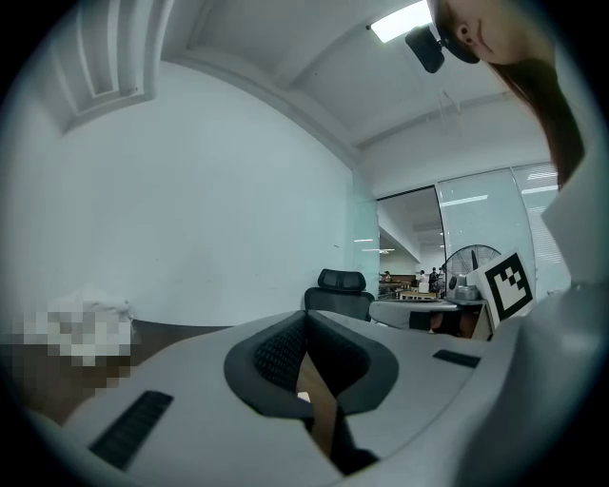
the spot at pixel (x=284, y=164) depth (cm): 114
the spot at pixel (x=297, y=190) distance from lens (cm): 120
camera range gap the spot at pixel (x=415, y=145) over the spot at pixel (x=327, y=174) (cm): 31
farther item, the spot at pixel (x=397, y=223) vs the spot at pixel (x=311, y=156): spot at pixel (x=397, y=223)
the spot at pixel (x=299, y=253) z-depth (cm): 115
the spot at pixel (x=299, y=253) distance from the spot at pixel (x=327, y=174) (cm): 98
